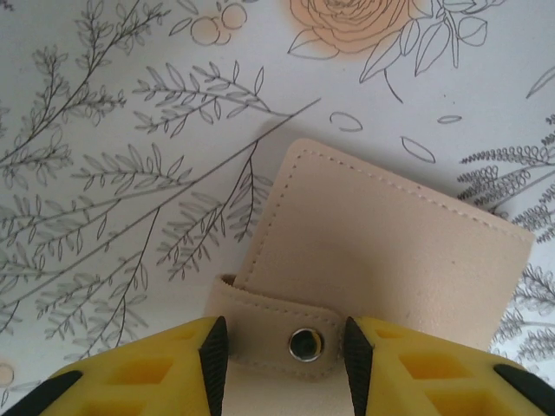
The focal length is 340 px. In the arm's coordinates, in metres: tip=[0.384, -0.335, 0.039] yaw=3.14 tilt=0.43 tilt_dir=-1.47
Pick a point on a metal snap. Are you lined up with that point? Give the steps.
Metal snap: at (305, 344)
Where the gripper would land: (287, 330)
Offset right in the image: about 0.006 m
Offset up in the image: about -0.004 m
Image right, in the arm's axes = (cos(yaw), sin(yaw)) = (cos(3.14), sin(3.14)) = (-1.000, 0.002)
Image up, in the arm's axes = (-sin(yaw), cos(yaw)) = (-0.002, -1.000)
Move = offset right * image right + offset up * image up = 0.006 * (-1.000, 0.002) + (-0.004) * (-0.002, -1.000) = (-0.006, 0.004) m
New position = tip + move = (0.384, -0.335) + (-0.006, 0.004) = (0.378, -0.331) m
Length of the move = sqrt((-0.006)^2 + 0.004^2) = 0.007 m
Lined up (within 0.02 m)? 0.007 < 0.02, so yes
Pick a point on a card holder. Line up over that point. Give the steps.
Card holder: at (381, 250)
Where the gripper would land: (287, 330)
Offset right in the image: about 0.027 m
Offset up in the image: about 0.022 m
Image right, in the arm's axes = (cos(yaw), sin(yaw)) = (cos(3.14), sin(3.14)) = (-1.000, 0.002)
Image up, in the arm's axes = (-sin(yaw), cos(yaw)) = (-0.002, -1.000)
Move = offset right * image right + offset up * image up = 0.027 * (-1.000, 0.002) + 0.022 * (-0.002, -1.000) = (-0.027, -0.022) m
New position = tip + move = (0.384, -0.335) + (-0.027, -0.022) = (0.357, -0.357) m
Length of the move = sqrt((-0.027)^2 + (-0.022)^2) = 0.035 m
Already lined up (within 0.02 m)? 0.035 >= 0.02, so no
